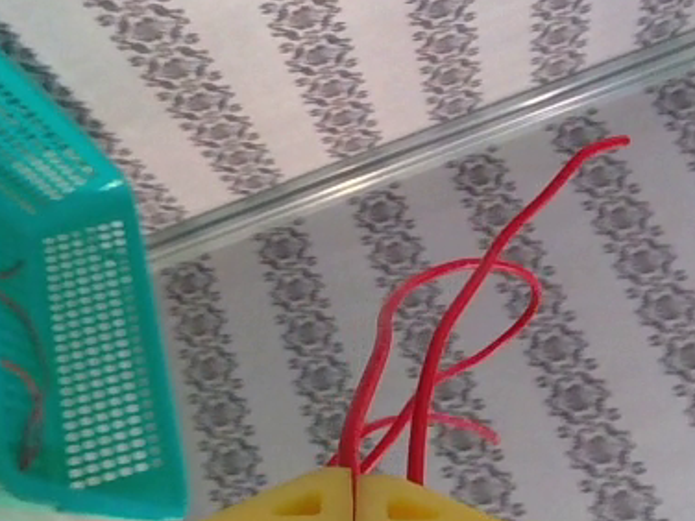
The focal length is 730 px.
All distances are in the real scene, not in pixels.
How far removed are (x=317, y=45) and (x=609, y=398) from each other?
0.493 m

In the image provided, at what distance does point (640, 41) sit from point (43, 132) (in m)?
0.699

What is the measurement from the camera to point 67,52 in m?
0.645

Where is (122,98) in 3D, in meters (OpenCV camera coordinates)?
(-0.224, -0.161, 0.721)

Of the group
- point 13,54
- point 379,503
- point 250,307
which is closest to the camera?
point 379,503

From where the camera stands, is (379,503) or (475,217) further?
(475,217)

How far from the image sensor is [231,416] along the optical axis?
2.905 ft

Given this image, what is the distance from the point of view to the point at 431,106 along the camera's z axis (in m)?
0.886

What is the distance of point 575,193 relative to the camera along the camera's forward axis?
34.98 inches

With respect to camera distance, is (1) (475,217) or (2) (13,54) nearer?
(2) (13,54)

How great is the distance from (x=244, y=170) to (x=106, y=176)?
212mm

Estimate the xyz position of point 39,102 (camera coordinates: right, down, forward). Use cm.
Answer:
(-25.9, -13.3, 60.8)

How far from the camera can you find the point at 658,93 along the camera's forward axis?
907mm

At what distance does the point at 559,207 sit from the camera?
0.887 metres

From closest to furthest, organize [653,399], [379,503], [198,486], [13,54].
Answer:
[379,503] < [13,54] < [653,399] < [198,486]

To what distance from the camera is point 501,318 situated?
2.809 ft

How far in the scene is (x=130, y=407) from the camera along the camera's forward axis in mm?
647

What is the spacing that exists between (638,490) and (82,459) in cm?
55.6

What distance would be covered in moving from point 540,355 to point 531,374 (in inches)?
0.94

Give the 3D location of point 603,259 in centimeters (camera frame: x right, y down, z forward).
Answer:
(30.1, -0.1, 85.4)

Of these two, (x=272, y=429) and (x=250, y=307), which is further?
(x=250, y=307)

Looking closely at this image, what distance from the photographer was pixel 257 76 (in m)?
0.752

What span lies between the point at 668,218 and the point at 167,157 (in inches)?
23.13
